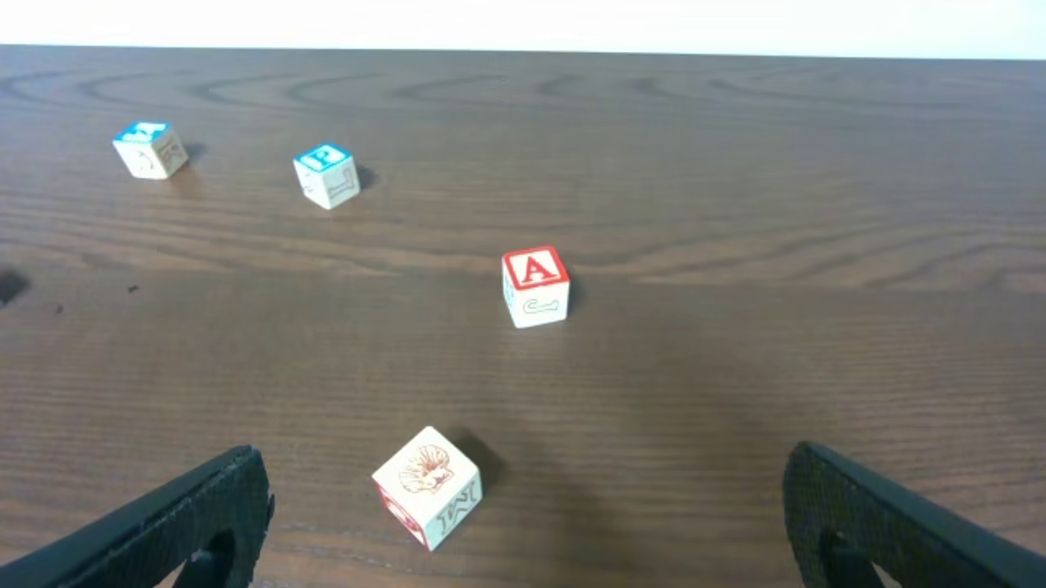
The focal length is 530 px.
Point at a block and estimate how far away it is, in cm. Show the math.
Location: (427, 481)
Edges: (397, 454), (461, 518)
Size in the image = √((461 − 397)² + (518 − 454)²) = 91 px
Actual size ≈ 3.6 cm
Depth = focal length × actual size ÷ size in the image = 530 × 3.6 ÷ 91 = 21.0 cm
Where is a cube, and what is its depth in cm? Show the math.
Location: (324, 165)
Edges: (315, 149), (341, 201)
Size in the image = √((341 − 315)² + (201 − 149)²) = 58 px
Actual size ≈ 3.9 cm
Depth = focal length × actual size ÷ size in the image = 530 × 3.9 ÷ 58 = 35.6 cm
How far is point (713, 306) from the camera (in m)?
0.31
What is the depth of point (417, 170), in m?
0.40
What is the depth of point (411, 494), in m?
0.20
